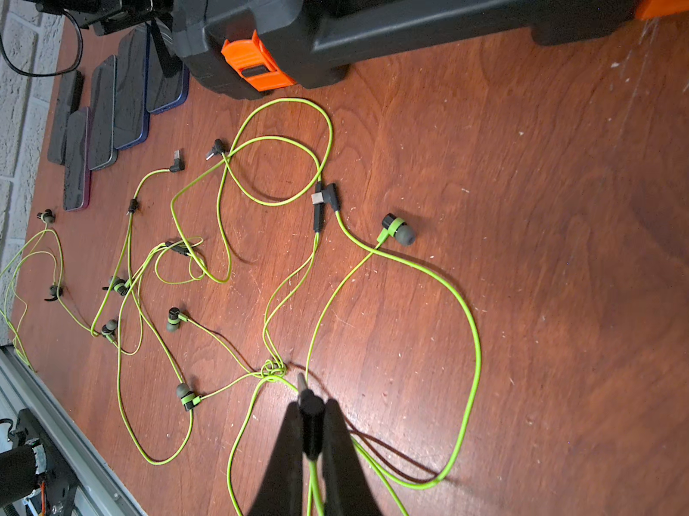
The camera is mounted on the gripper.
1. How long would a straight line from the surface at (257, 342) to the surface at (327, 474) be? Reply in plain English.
The Euclidean distance from the surface at (257, 342) to the surface at (327, 474) measures 187 millimetres.
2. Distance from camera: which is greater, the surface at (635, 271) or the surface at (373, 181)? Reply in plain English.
As for the surface at (635, 271) and the surface at (373, 181), the farther away is the surface at (373, 181).
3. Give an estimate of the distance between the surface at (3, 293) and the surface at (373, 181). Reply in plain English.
The distance from the surface at (3, 293) to the surface at (373, 181) is 746 millimetres.
